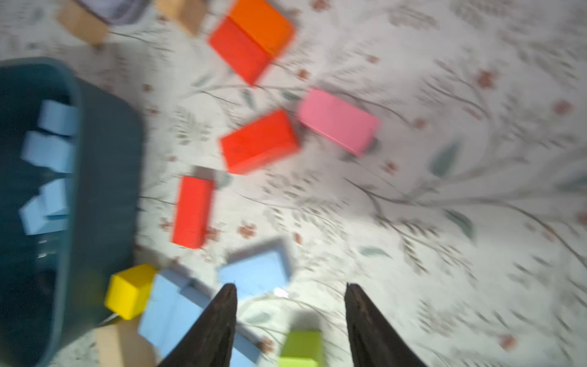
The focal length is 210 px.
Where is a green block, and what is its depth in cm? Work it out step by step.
Pixel: (302, 348)
Edges: (282, 348), (322, 348)
Apparent size = 322 - 282 = 40 px
Actual size: about 3.1 cm
Distance from the camera = focal length * actual size / apparent size = 210 * 3.1 / 40 = 16.3 cm
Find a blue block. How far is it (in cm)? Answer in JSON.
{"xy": [58, 117], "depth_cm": 21.1}
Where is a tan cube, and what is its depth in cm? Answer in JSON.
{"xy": [76, 19], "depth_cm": 21.9}
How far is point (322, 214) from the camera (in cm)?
17.5
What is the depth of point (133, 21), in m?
0.231
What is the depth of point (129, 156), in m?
0.199
